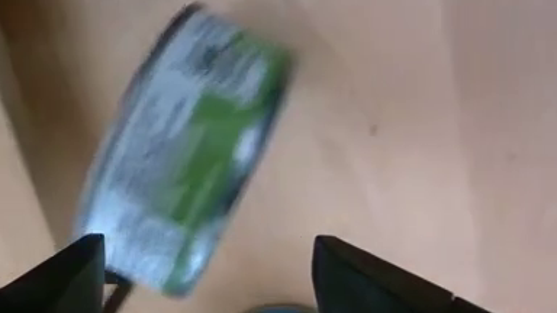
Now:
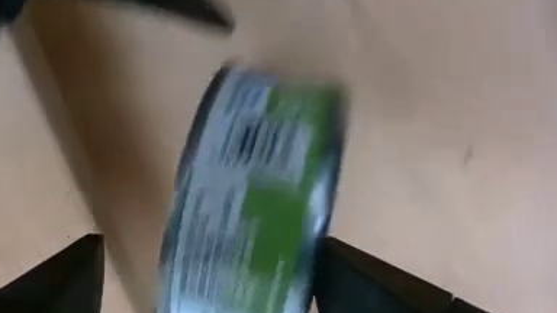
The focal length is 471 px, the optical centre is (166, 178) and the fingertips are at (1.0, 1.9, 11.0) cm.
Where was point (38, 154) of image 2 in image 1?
out of view
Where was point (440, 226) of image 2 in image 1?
[348, 191]
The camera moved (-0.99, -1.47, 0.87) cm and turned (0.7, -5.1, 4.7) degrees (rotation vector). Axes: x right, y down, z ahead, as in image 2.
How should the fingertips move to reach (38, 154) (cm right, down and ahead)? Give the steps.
Same point in image 1: out of view, so can't triangulate
Estimated depth ~ 16.0 cm
Right of the camera = (x - centre x) * depth / focal length = (38 - 166) * 16.0 / 471 = -4.3 cm
Down from the camera = (y - centre y) * depth / focal length = (154 - 178) * 16.0 / 471 = -0.8 cm
Offset = (right, down, depth) - fingertips = (-4.3, -0.8, 16.0) - (1.0, 1.9, 11.0) = (-5.3, -2.7, 5.0) cm
If I closed now, would that point be between the fingertips? no
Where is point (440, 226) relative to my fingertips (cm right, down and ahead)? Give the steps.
Same point in image 1: (348, 191)
Lens distortion: small
Without the rotation = (348, 191) rotated by (-0.7, 5.1, -4.7) degrees = (399, 180)
Disparity in y = 180 - 226 = -46 px
Pixels from centre = 180 - 178 = 2 px
Depth = (focal length * move down - pixels from centre * move ahead) / disparity = (471 * (-1.47) - 2 * 0.87) / (-46) = (-692.37 - 1.74) / (-46) = -694.11 / (-46) = 15.1 cm
Right of the camera = (x - centre x) * depth / focal length = (440 - 166) * 15.1 / 471 = 8.8 cm
Down from the camera = (y - centre y) * depth / focal length = (226 - 178) * 15.1 / 471 = 1.5 cm
Offset = (right, down, depth) - fingertips = (8.8, 1.5, 15.1) - (1.0, 1.9, 11.0) = (7.8, -0.4, 4.1) cm
If I closed now, would that point be between the fingertips? no
